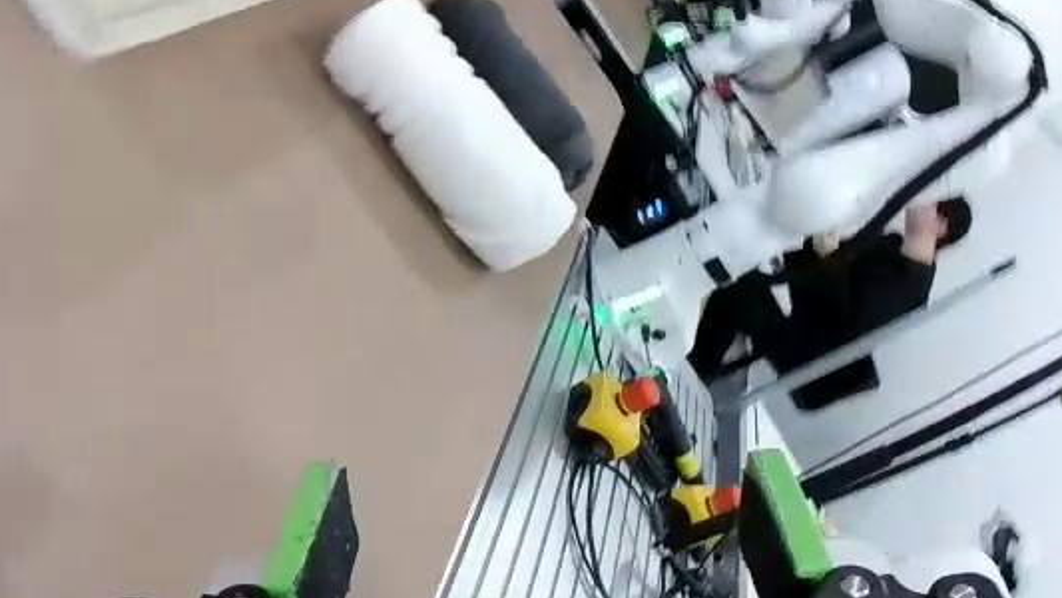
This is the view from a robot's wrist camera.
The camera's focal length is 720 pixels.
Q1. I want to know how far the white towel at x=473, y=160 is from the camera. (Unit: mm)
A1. 478 millimetres

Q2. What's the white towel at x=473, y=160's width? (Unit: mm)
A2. 77 millimetres

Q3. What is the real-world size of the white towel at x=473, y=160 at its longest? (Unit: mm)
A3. 208 millimetres

